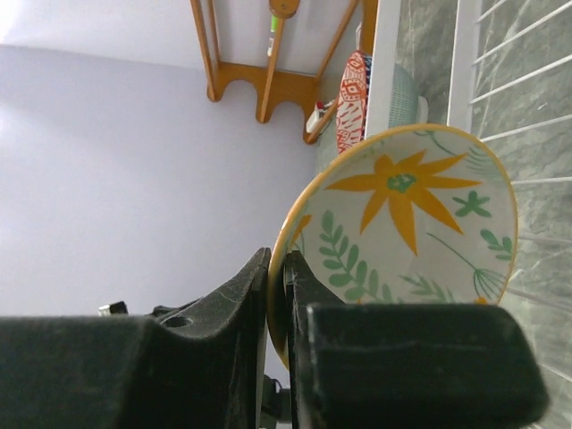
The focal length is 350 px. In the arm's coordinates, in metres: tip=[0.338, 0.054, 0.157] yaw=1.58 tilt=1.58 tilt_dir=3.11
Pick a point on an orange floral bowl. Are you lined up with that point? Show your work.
Orange floral bowl: pixel (407, 219)
Where the gripper would land if lowered straight down: (347, 257)
Error right in the picture ~ 0.008 m
Error up in the picture ~ 0.019 m
Picture right, in the arm's axes = (cos(yaw), sin(yaw)) = (cos(1.58), sin(1.58)) = (-0.009, 1.000)
Picture up, in the arm's axes = (-sin(yaw), cos(yaw)) = (-1.000, -0.009)
Move = error right * picture right + error up * picture up = 0.008 * (-0.009, 1.000) + 0.019 * (-1.000, -0.009) = (-0.019, 0.008) m
New position = tip + move = (0.338, 0.054) + (-0.019, 0.008) = (0.319, 0.062) m
Distance to move = sqrt((-0.019)**2 + 0.008**2) = 0.021 m
Lined up (within 0.02 m)? 0.021 >= 0.02, so no
